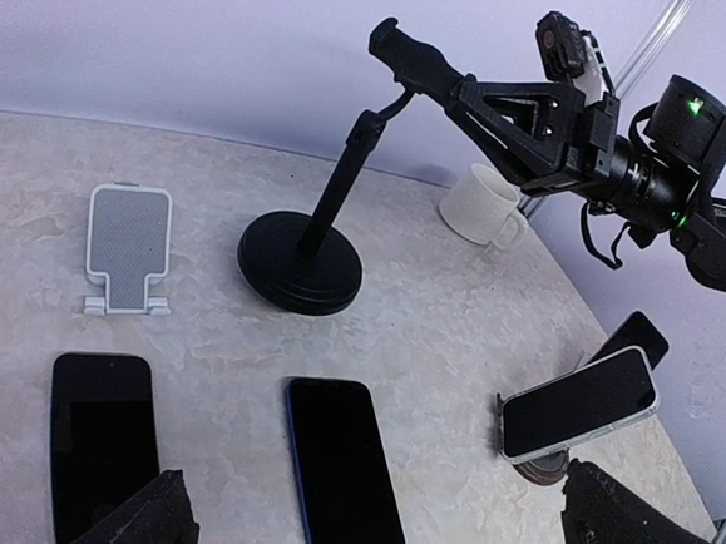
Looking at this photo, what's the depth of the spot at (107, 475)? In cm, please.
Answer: about 21.5cm
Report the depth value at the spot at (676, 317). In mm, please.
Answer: about 618mm
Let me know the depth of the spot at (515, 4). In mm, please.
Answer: about 534mm
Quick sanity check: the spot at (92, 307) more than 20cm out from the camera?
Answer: yes
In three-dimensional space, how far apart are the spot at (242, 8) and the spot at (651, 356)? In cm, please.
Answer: about 64.3cm
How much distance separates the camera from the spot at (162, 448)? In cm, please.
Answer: about 25.3cm
